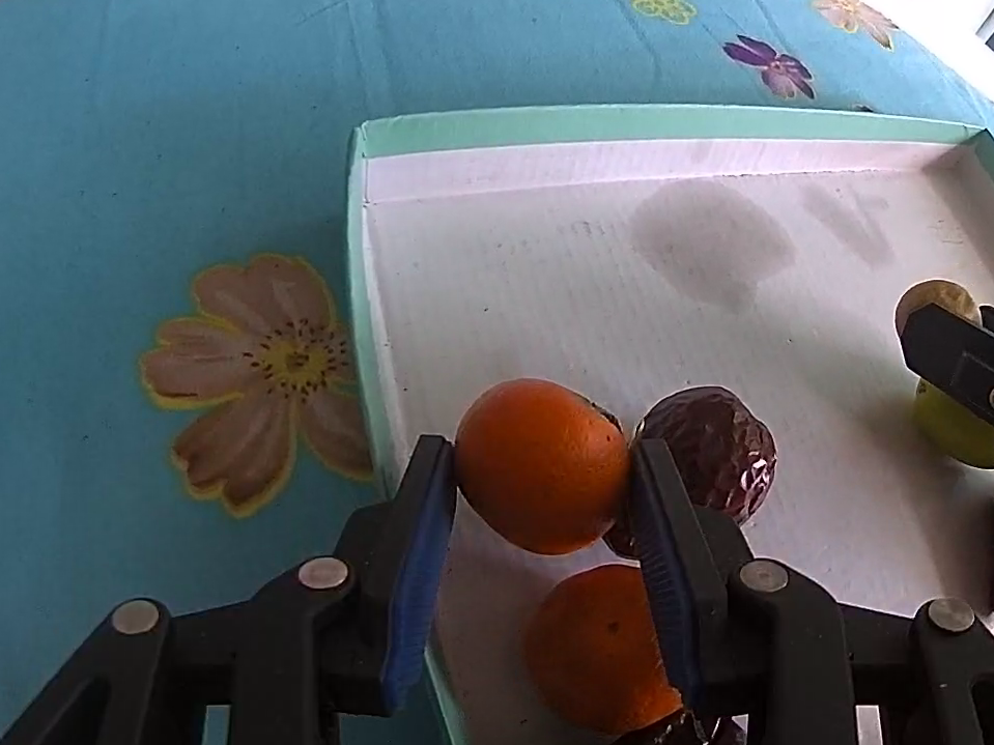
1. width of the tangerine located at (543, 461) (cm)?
About 3.2 centimeters, judging by the image.
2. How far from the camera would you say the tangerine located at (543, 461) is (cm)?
10.5 centimeters.
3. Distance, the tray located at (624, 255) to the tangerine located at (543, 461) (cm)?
About 9.6 centimeters.
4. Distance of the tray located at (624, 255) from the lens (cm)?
18.9 centimeters, roughly.
